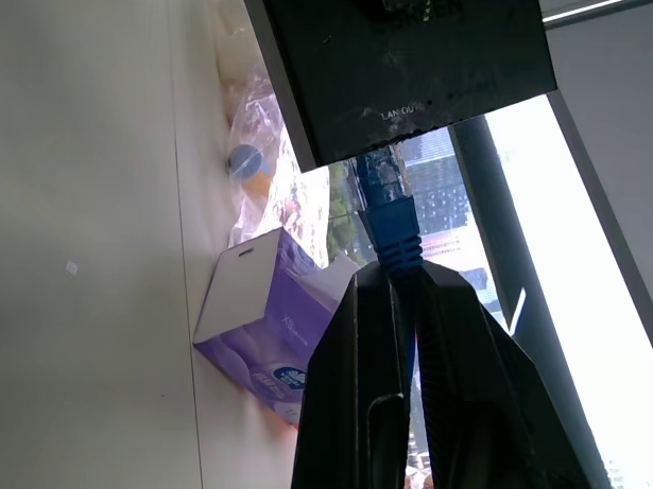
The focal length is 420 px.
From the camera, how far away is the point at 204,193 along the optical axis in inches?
12.69

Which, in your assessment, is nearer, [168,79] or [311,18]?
[311,18]

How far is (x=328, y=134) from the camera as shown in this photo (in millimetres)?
69

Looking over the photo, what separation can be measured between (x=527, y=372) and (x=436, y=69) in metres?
0.05

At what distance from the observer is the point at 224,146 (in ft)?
1.33

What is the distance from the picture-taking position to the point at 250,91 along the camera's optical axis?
40.8cm

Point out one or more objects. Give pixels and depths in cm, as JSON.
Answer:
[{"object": "box", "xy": [405, 57], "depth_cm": 6.9}]

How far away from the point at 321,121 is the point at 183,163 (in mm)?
251

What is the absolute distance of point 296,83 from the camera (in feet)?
0.22

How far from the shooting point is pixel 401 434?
0.06m

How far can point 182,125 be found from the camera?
31.4cm

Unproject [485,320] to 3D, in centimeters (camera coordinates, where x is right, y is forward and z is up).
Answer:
(2.6, 6.9, -1.3)

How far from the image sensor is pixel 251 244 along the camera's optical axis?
0.938 feet

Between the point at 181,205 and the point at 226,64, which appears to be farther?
the point at 226,64

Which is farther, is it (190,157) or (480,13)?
(190,157)

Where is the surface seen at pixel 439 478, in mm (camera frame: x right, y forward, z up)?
(19, 68, -39)

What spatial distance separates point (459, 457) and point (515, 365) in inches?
0.64
